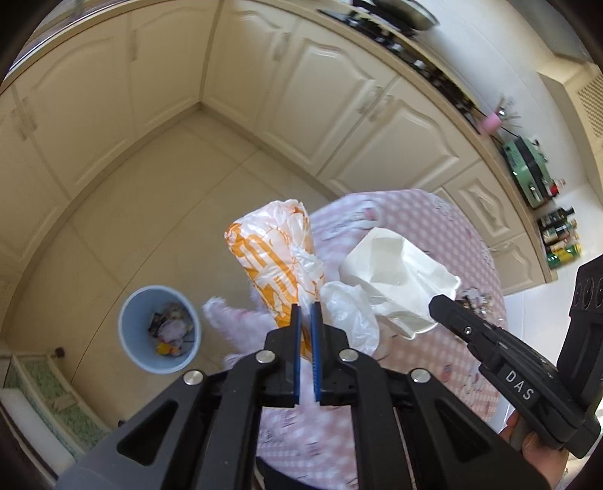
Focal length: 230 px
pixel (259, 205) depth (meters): 1.035
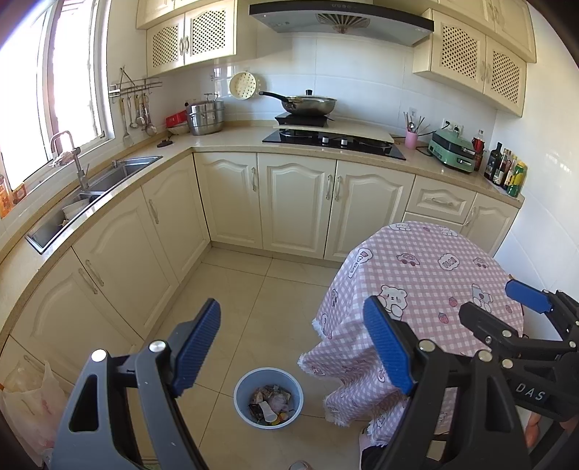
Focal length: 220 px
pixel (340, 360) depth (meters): 0.501
